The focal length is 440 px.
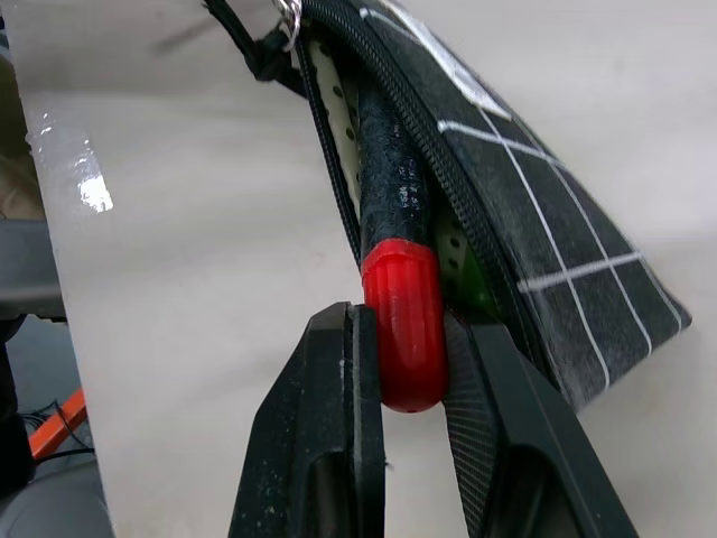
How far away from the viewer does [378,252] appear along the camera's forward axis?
0.317 ft

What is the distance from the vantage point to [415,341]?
84 millimetres

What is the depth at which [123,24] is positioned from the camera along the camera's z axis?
263mm

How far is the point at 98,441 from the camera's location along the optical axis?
16.6 cm

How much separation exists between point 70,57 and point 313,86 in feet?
0.706

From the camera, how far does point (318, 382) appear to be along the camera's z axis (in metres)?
0.066

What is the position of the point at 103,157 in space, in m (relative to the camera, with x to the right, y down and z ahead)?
(-0.127, -0.057, 0.223)

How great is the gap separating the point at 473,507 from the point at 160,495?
132mm

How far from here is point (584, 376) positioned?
0.101 m

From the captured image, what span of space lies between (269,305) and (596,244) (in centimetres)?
12.3

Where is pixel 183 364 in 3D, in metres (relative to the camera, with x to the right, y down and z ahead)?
(-0.067, 0.039, 0.175)

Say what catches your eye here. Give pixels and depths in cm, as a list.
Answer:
- highlighter (476, 286): 9.9 cm

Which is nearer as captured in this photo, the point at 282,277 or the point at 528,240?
the point at 528,240

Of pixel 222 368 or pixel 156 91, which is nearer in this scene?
pixel 222 368

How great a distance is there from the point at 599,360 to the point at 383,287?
0.204 ft

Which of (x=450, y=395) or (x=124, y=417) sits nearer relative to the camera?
(x=450, y=395)

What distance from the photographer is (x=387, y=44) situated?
0.113m

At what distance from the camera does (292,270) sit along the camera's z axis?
0.188 m
